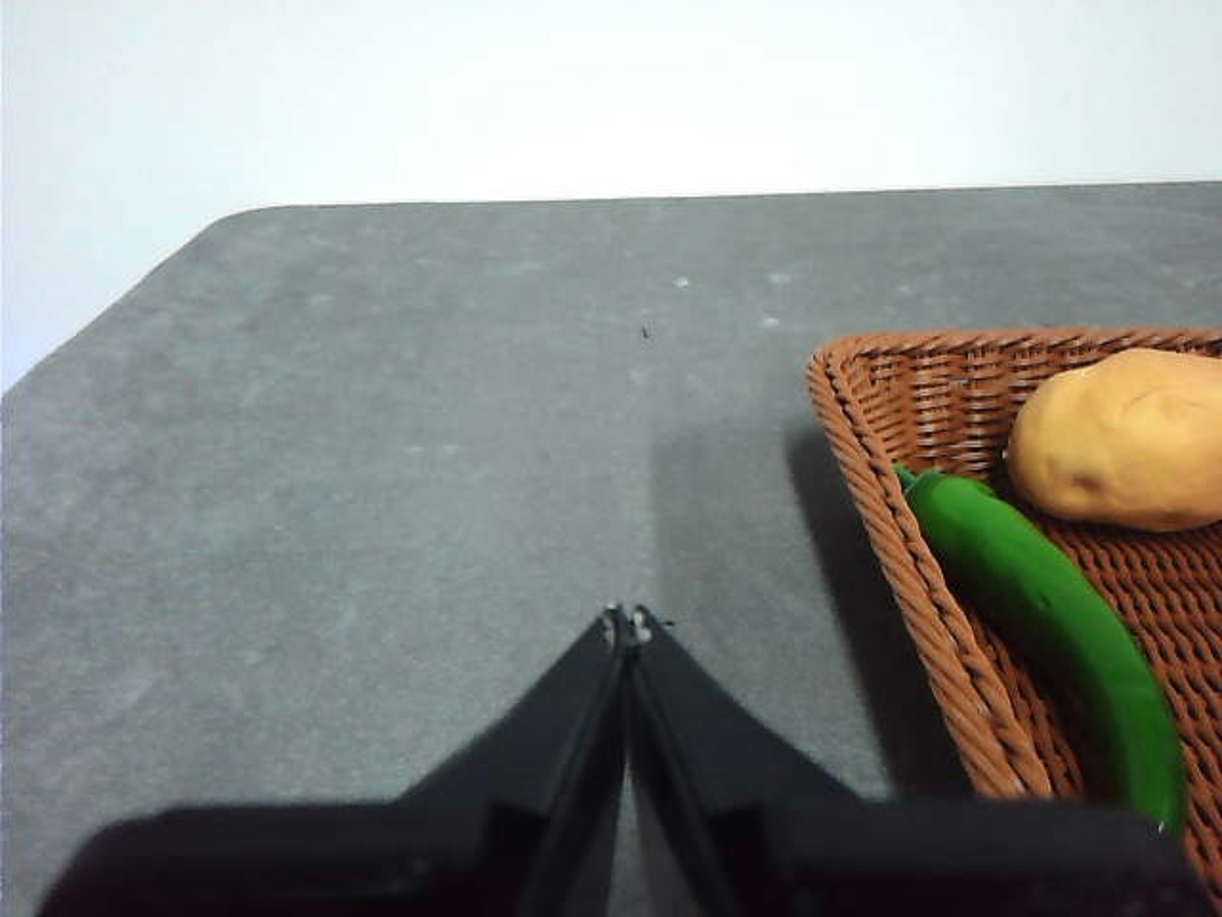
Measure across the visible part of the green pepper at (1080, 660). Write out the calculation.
Real size ≈ 12.3 cm
Edges: (944, 473), (1184, 802)
Size in pixels = √((1184 − 944)² + (802 − 473)²) = 407 px
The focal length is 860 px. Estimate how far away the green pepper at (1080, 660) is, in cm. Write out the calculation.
Distance = focal length × real size ÷ size in pixels = 860 × 12.3 ÷ 407 = 26.0 cm
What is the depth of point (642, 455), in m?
0.40
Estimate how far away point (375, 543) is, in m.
0.35
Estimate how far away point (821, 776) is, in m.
0.08
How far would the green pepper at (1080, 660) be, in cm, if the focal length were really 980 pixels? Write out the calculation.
Distance = focal length × real size ÷ size in pixels = 980 × 12.3 ÷ 407 = 29.6 cm
